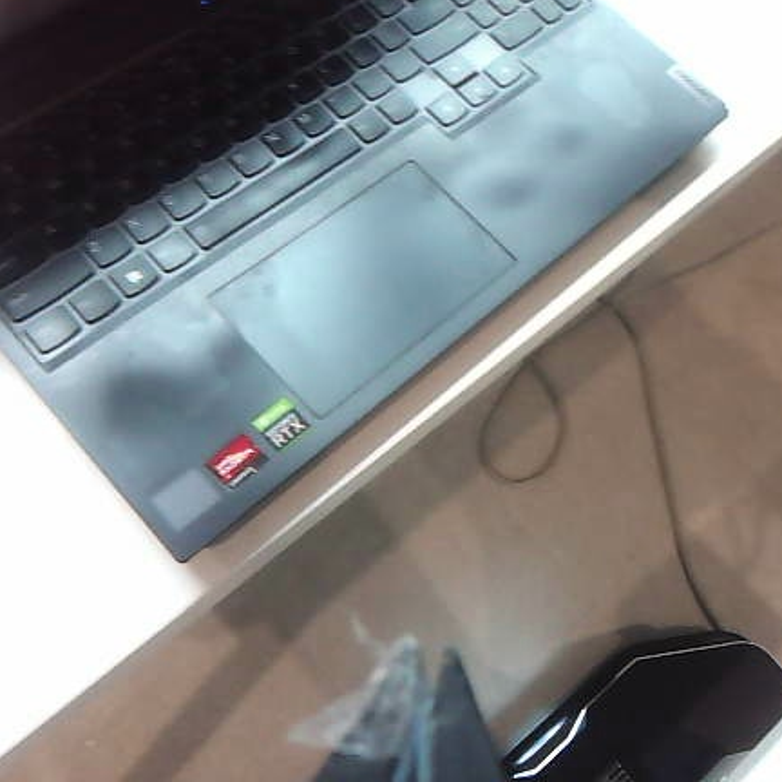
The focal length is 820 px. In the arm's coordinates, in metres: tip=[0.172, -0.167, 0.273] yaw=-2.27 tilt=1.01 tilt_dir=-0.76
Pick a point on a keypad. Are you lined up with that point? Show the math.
Keypad: pixel (238, 111)
Going straight down, the gripper lands at: (417, 760)
Error right in the picture ≈ -0.106 m
Error up in the picture ≈ 0.282 m
Picture right, in the arm's axes = (cos(yaw), sin(yaw)) = (cos(-2.27), sin(-2.27)) = (-0.644, -0.765)
Picture up, in the arm's axes = (-sin(yaw), cos(yaw)) = (0.765, -0.644)
Move = error right × picture right + error up × picture up = -0.106 × (-0.644, -0.765) + 0.282 × (0.765, -0.644) = (0.284, -0.101) m
New position = tip + move = (0.172, -0.167) + (0.284, -0.101) = (0.456, -0.268) m
Distance to move = √(0.284² + (-0.101)²) = 0.301 m
Lined up (within 0.02 m)? 0.301 ≥ 0.02, so no
